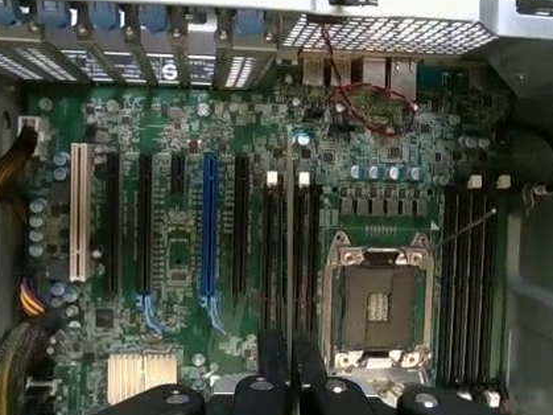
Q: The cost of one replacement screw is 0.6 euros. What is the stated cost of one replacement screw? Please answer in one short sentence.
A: One replacement screw costs 0.6 euros.
Q: how far is it point (320, 403) to the spot at pixel (288, 272)
A: About 24.6 cm
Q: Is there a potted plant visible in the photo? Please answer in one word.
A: No
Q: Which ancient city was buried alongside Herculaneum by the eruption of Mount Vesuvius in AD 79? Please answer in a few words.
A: The city of Pompeii
Q: Check whether the distance from the camera to point (320, 403) is below 20 cm. Write 1 for yes and 0 for no.
A: 1
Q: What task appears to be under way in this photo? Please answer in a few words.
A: Assembling or servicing a computer
Q: How far does the camera sit from the socket at pixel (378, 303)?
A: About 36.3 cm
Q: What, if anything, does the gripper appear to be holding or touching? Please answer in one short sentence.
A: The gripper appears to be holding a thin, narrow object seen edge-on.
